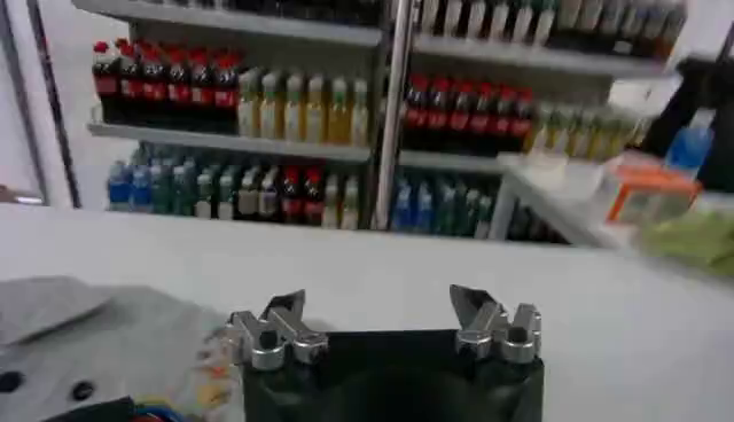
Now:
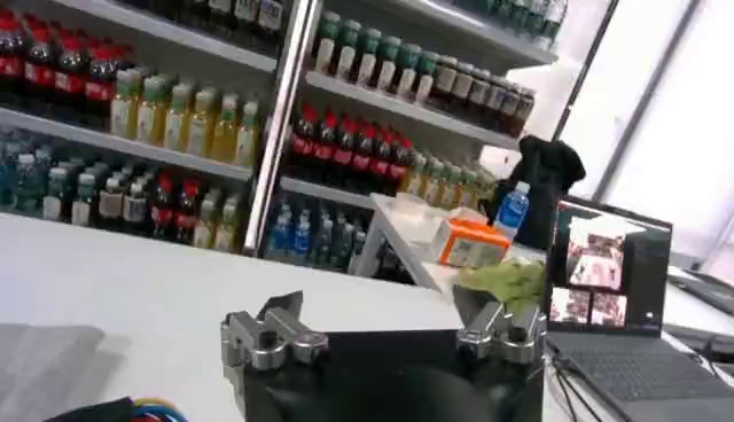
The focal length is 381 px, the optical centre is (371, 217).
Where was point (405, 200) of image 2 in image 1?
[540, 157]
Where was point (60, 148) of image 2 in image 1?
[201, 157]
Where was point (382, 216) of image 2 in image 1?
[514, 178]
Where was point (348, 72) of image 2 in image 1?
[455, 28]
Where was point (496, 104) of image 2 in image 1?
[634, 29]
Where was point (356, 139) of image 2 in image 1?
[471, 100]
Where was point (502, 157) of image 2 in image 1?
[642, 92]
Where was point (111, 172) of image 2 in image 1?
[244, 172]
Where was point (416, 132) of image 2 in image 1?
[535, 81]
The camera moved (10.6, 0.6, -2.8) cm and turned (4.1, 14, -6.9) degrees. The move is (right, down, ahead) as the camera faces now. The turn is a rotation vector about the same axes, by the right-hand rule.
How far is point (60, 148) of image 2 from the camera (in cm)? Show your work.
In image 1: (201, 157)
Lens distortion: small
Corrected for the turn = (201, 157) rotated by (-4.1, -14, 6.9) degrees = (85, 149)
Parallax in x = 85 − 60 = 25 px
Pixels from centre = 85 − 371 = -286 px
Depth = (focal length × move right − pixels from centre × move ahead) / parallax = (381 × 10.6 − (-286) × (-2.8)) / 25 = (4038.6 − 800.8) / 25 = 3237.8 / 25 = 129.5 cm
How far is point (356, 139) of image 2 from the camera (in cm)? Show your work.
In image 1: (471, 100)
Lens distortion: small
Corrected for the turn = (471, 100) rotated by (-4.1, -14, 6.9) degrees = (386, 140)
Parallax in x = 386 − 356 = 30 px
Pixels from centre = 386 − 371 = 15 px
Depth = (focal length × move right − pixels from centre × move ahead) / parallax = (381 × 10.6 − 15 × (-2.8)) / 30 = (4038.6 − (-42)) / 30 = 4080.6 / 30 = 136.0 cm
